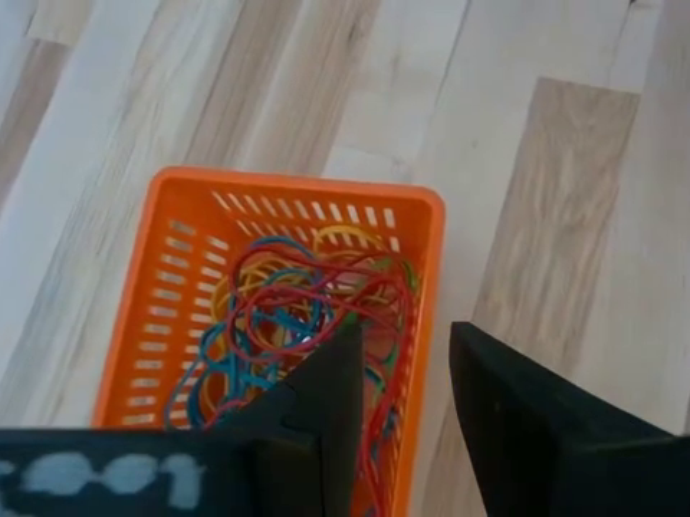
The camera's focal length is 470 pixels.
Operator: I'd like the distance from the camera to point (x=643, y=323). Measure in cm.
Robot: about 18.6 cm
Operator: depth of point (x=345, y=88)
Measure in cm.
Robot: about 23.9 cm
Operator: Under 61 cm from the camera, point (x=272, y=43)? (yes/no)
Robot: yes
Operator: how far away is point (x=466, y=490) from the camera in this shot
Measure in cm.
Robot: about 18.8 cm
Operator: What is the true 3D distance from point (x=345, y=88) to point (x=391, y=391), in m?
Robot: about 0.151 m
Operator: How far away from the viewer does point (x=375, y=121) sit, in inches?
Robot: about 9.1 in
